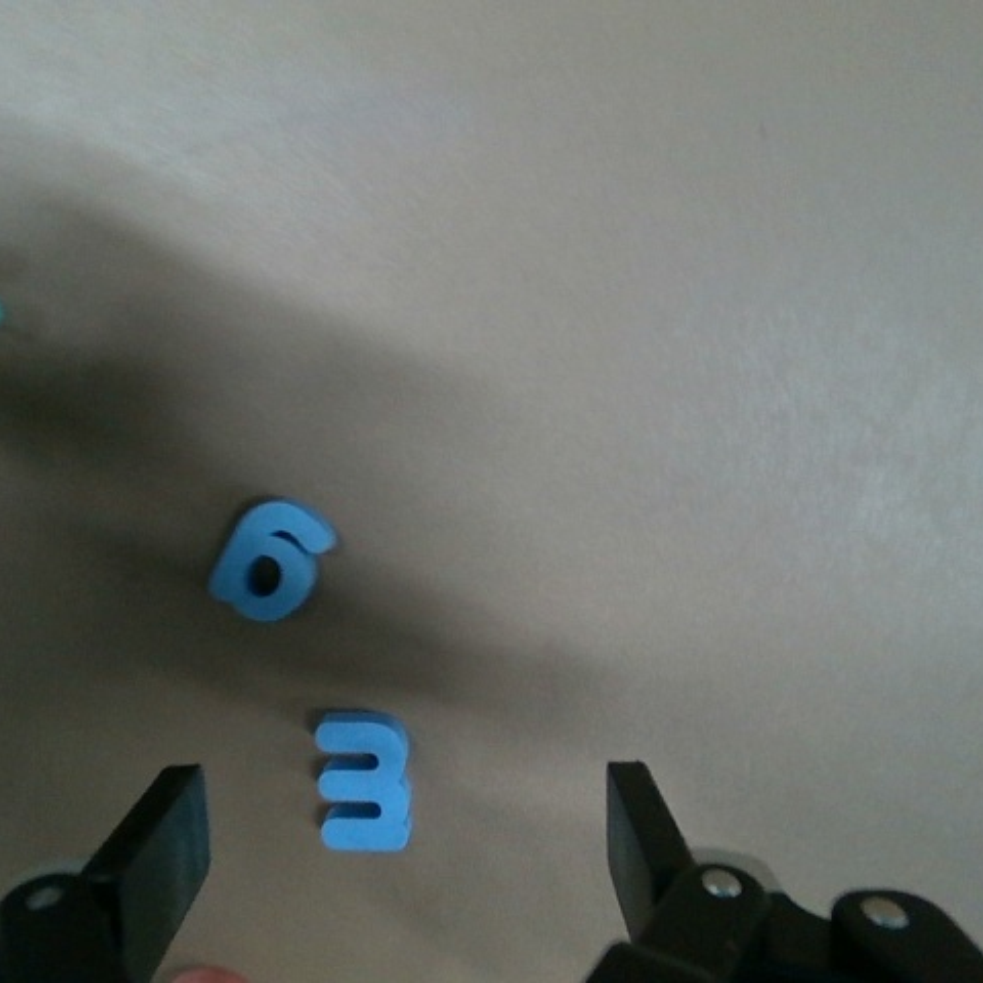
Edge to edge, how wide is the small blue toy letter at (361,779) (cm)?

2.4 centimetres

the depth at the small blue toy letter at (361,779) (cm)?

21.3 centimetres

